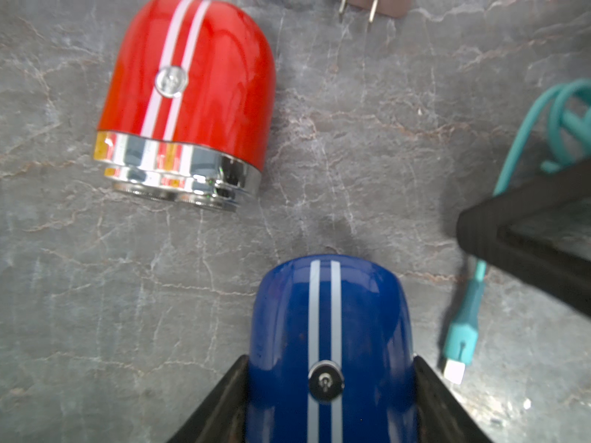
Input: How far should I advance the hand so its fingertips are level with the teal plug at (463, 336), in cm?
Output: Estimated 0.8 cm.
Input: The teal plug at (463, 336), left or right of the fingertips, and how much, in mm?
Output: Roughly 53 mm to the right.
